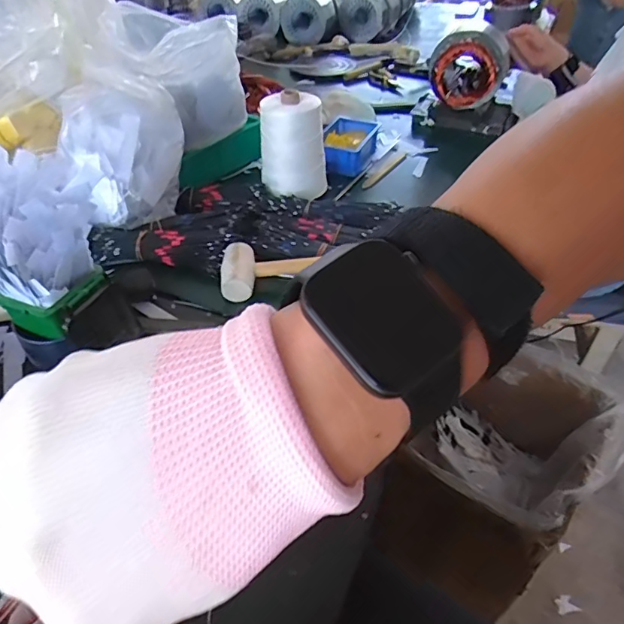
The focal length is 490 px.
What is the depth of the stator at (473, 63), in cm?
104.2
